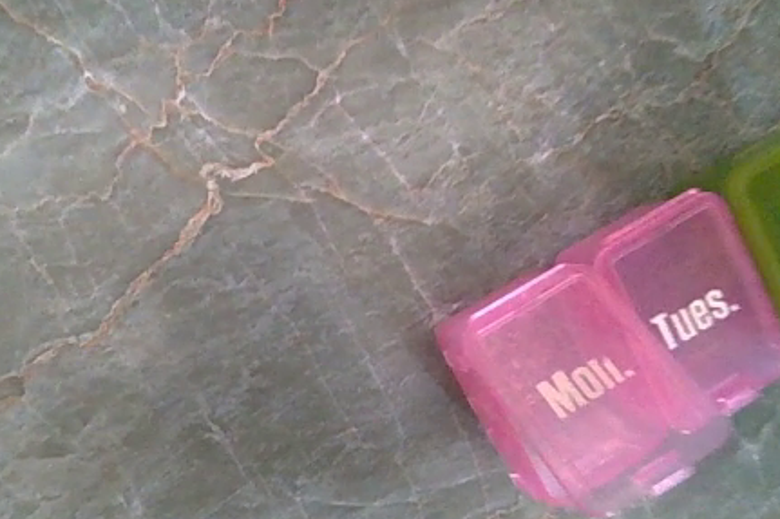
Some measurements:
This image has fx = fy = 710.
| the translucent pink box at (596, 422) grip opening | 4cm. |
